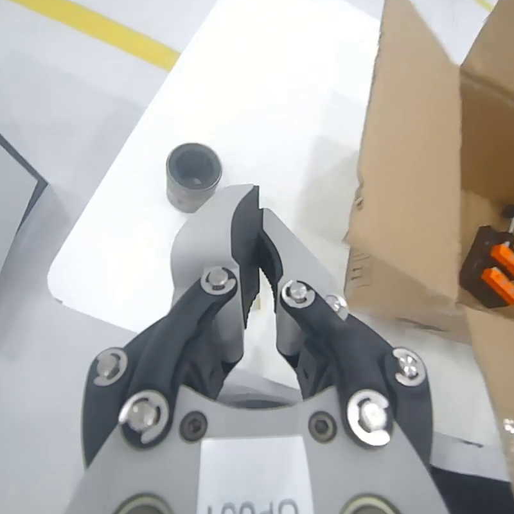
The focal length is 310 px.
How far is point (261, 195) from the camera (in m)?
0.374
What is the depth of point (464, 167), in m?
0.429
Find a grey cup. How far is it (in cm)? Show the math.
Location: (193, 178)
Edges: (166, 178), (220, 178)
Size in the image = 220 - 166 = 54 px
Physical size: about 4.9 cm
Distance from the camera = focal length * physical size / size in the image = 310 * 4.9 / 54 = 28.1 cm
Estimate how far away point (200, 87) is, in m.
0.389
